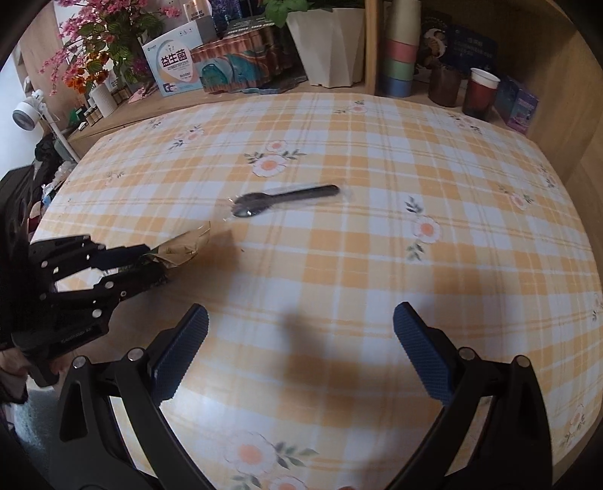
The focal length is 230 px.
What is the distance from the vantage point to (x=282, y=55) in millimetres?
450

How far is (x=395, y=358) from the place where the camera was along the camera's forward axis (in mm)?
137

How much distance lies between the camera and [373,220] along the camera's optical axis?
7.83 inches

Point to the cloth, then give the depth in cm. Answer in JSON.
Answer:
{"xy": [377, 264], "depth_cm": 17.7}

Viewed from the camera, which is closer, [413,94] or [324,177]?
[324,177]

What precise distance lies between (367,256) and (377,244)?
0.015 m

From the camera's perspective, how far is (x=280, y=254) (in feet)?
0.622

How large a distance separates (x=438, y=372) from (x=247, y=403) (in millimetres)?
127

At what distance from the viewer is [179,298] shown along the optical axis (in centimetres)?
17.6

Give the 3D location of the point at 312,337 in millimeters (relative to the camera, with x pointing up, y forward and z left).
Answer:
(-67, 152, -7)

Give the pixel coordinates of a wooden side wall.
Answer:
(565, 94)

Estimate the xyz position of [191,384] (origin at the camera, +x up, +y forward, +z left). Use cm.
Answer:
(-10.9, 13.7, 8.4)

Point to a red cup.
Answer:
(481,96)

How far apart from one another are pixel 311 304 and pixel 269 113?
0.986 feet

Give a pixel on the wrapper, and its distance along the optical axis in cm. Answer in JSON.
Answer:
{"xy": [185, 245], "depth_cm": 17.3}

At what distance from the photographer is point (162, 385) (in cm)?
6.0

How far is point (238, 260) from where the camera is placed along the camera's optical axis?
190 mm

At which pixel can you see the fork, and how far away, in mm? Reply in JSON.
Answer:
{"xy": [286, 198], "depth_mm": 219}

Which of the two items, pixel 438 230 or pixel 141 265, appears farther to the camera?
pixel 438 230

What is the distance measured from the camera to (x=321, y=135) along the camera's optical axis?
0.901ft

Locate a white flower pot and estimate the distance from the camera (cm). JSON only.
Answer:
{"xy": [332, 45], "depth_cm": 32.7}

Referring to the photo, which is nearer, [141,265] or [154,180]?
[141,265]

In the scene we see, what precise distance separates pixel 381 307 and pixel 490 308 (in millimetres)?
102
